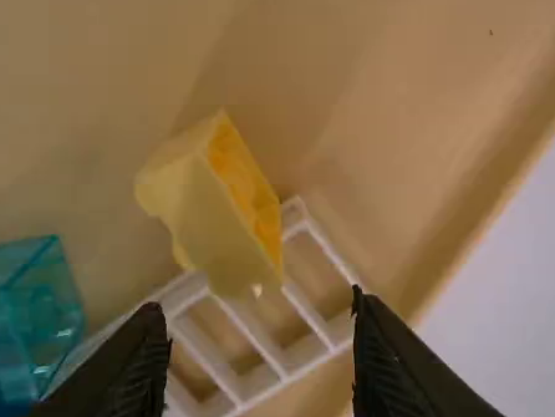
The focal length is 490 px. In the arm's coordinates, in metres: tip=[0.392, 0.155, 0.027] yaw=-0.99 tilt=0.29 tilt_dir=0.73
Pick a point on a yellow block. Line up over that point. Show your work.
Yellow block: at (212, 201)
Spot straight below the gripper: (267, 244)
Gap right in the image ≈ -0.009 m
Gap up in the image ≈ 0.026 m
Image right, in the arm's axes = (cos(yaw), sin(yaw)) = (cos(-0.99), sin(-0.99)) = (0.549, -0.836)
Image up, in the arm's axes = (-sin(yaw), cos(yaw)) = (0.836, 0.549)
Move = gap right × image right + gap up × image up = -0.009 × (0.549, -0.836) + 0.026 × (0.836, 0.549) = (0.017, 0.022) m
Target = tip + move = (0.392, 0.155) + (0.017, 0.022) = (0.409, 0.177) m
Length of the move = √(0.017² + 0.022²) = 0.028 m
Lined up to begin with (within 0.02 m)? 0.028 ≥ 0.02, so no
